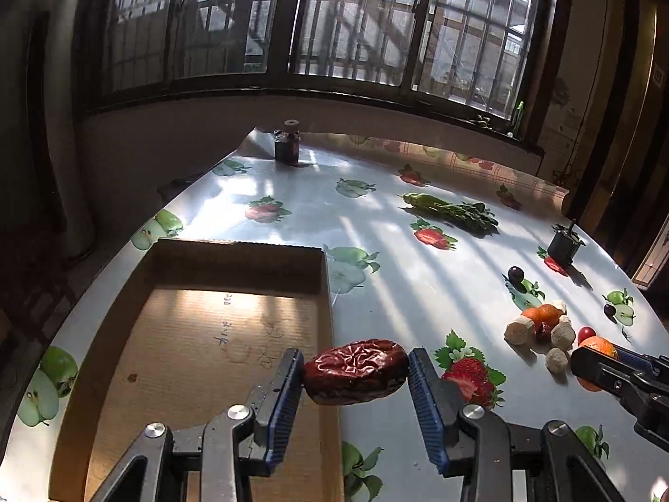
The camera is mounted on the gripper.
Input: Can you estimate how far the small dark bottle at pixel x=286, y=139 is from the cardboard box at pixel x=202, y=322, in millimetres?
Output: 476 millimetres
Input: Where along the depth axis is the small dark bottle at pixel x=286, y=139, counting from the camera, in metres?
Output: 0.576 metres
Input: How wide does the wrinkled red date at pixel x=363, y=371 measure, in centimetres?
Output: 2.2 centimetres
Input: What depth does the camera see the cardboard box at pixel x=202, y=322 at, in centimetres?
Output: 24.9 centimetres
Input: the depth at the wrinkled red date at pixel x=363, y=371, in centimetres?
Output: 9.9 centimetres
